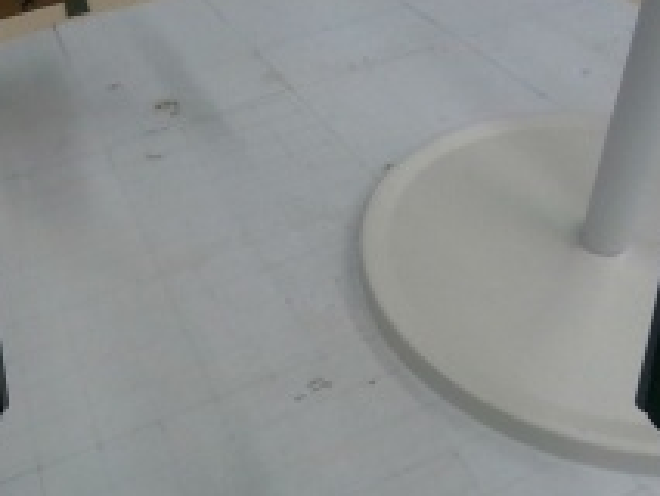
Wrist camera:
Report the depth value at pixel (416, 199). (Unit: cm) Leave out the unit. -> 33.1
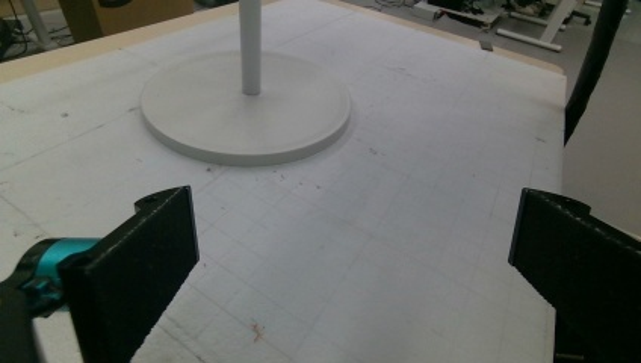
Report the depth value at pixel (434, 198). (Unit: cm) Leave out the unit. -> 27.1
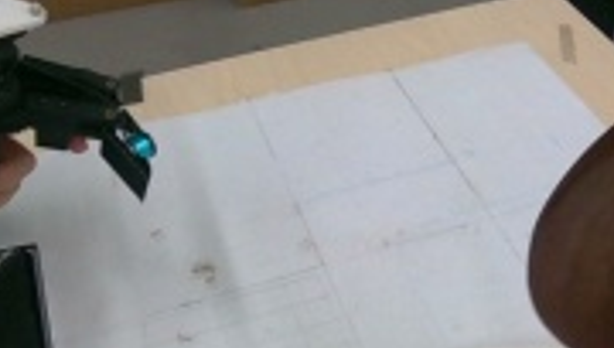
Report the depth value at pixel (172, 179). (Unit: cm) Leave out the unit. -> 57.2
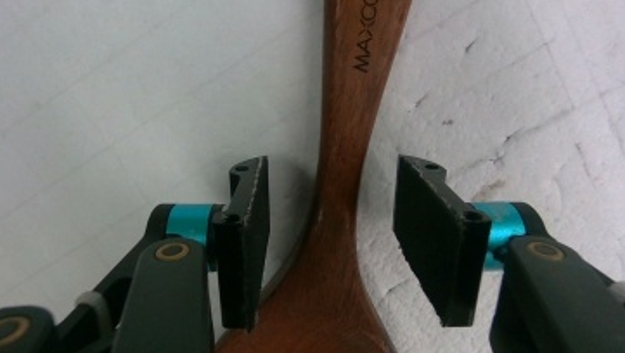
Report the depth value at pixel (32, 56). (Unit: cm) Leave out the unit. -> 9.6
